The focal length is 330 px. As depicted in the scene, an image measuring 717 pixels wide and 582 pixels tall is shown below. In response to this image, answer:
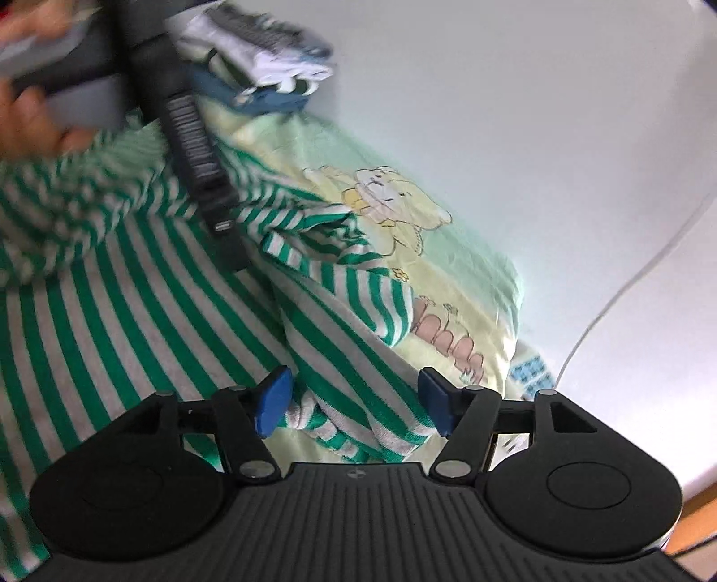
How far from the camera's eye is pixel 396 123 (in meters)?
0.502

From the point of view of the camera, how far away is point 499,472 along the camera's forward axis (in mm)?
53

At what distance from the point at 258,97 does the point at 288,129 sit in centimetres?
7.6

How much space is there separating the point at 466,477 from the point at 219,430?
55mm

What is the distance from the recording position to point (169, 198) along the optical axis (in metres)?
0.203

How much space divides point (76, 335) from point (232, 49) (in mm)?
445

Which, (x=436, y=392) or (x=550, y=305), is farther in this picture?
(x=550, y=305)

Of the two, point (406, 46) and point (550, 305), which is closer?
point (406, 46)

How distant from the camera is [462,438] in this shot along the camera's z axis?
0.067m

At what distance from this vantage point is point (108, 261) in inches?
6.62

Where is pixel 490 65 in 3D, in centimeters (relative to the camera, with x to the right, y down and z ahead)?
(19.7, -34.8, 39.4)

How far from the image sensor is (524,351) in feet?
1.780

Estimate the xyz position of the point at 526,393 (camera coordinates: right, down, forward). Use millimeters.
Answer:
(255, 154, 456)

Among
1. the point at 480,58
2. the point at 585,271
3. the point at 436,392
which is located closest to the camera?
the point at 436,392

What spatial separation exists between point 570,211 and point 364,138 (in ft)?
1.184

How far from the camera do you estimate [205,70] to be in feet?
1.258

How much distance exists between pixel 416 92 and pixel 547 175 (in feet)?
0.807

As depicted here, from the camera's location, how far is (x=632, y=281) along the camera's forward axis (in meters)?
0.427

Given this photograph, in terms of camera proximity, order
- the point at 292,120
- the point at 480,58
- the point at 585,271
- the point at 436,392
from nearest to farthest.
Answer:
the point at 436,392 → the point at 480,58 → the point at 585,271 → the point at 292,120

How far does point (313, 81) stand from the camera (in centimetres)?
51.7

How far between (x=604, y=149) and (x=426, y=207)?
0.311 metres

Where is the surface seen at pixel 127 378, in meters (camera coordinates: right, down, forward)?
(-0.121, 0.044, 0.140)
